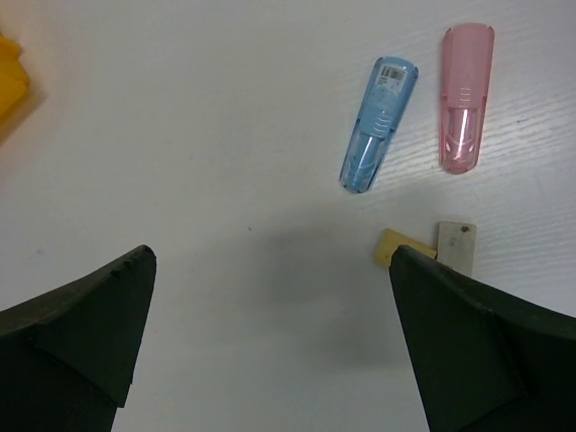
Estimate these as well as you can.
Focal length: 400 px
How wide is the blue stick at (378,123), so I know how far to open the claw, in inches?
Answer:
0.9 in
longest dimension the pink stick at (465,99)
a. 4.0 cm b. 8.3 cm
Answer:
b
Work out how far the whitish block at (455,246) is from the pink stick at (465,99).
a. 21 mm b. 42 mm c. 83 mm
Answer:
c
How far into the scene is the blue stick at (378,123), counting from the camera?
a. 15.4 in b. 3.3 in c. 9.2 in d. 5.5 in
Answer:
c
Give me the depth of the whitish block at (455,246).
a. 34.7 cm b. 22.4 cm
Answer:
b
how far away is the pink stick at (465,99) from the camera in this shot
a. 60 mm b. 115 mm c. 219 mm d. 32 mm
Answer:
c
